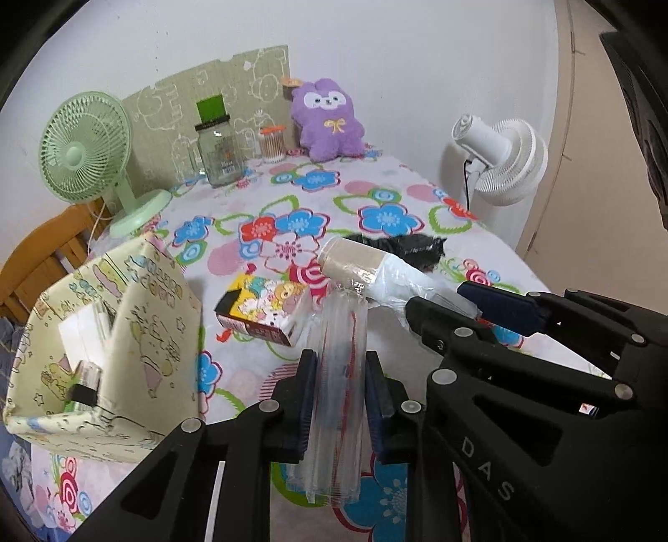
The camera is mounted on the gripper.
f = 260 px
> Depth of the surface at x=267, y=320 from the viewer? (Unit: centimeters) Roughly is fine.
19 centimeters
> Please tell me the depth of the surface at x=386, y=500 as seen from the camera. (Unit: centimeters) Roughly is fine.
12 centimeters
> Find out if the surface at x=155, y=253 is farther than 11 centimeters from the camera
yes
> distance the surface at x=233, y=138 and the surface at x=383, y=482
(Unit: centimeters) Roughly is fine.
54 centimeters
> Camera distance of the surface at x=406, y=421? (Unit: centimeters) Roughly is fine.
7 centimeters
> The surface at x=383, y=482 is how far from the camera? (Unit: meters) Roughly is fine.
0.13 meters
